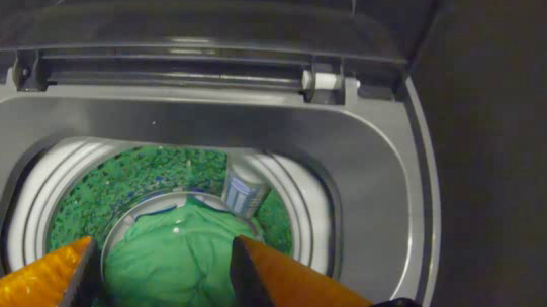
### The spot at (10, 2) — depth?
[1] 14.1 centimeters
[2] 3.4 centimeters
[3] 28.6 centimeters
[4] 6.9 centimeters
1

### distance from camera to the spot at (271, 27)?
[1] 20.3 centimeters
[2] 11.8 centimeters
1

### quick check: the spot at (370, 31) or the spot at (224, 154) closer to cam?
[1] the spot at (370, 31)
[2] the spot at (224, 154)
1

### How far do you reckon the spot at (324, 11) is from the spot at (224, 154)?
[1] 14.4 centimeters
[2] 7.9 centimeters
1

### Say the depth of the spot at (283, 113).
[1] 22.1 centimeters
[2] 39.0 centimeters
1

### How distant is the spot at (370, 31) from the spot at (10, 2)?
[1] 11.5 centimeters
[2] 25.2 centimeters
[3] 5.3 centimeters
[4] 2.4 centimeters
2

